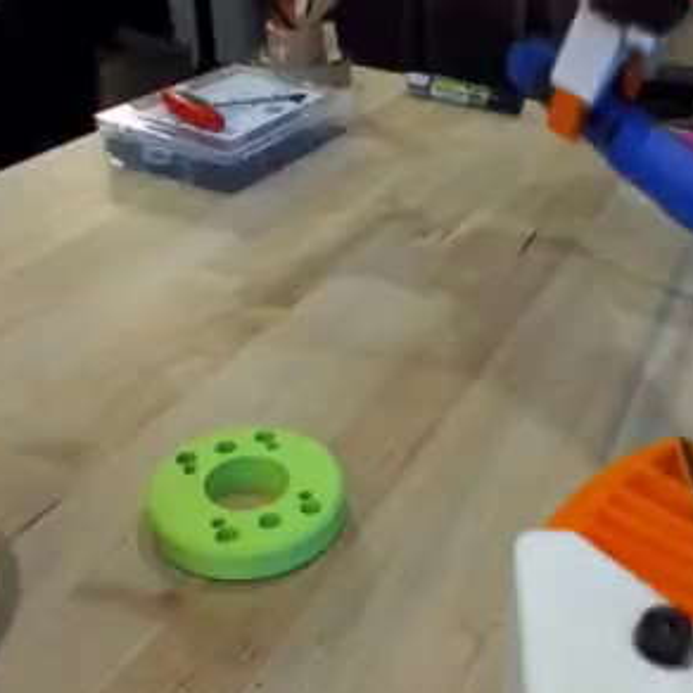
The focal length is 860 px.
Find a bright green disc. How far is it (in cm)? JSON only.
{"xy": [245, 494], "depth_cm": 40.9}
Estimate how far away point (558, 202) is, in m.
0.735
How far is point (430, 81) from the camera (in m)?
0.941
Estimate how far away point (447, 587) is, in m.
0.380
